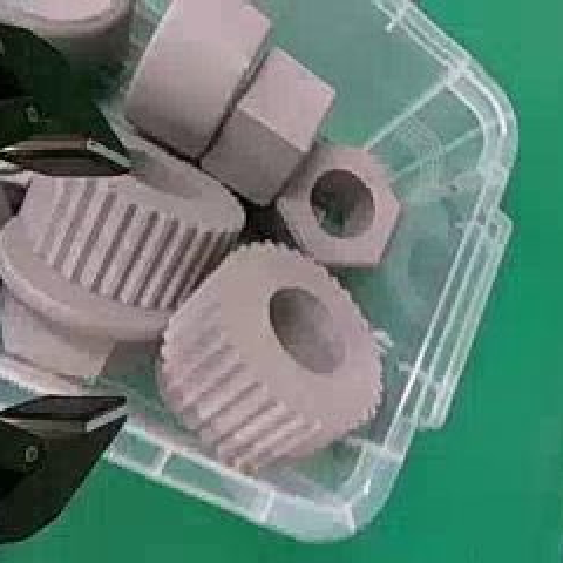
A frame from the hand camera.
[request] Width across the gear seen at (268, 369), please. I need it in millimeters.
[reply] About 107 mm.
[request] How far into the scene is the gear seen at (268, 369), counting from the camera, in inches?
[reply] I'd say 8.7 in.
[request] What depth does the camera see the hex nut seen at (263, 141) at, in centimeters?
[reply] 29.4 cm.
